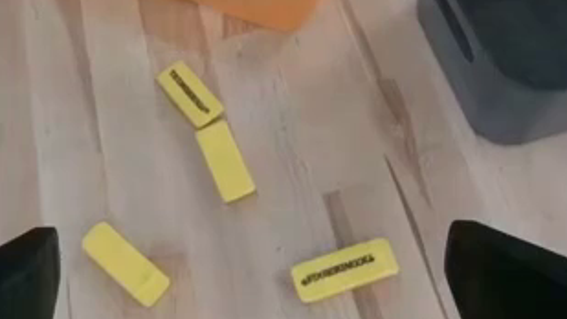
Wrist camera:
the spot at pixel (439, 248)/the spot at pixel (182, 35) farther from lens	the spot at pixel (182, 35)
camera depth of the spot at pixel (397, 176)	37 centimetres
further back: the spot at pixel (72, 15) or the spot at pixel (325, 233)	the spot at pixel (72, 15)
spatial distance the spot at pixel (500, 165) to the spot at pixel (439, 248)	6 centimetres
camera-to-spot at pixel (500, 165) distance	37 centimetres
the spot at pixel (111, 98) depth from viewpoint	40 centimetres
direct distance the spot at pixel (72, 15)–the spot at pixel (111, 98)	8 centimetres
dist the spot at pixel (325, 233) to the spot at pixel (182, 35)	17 centimetres
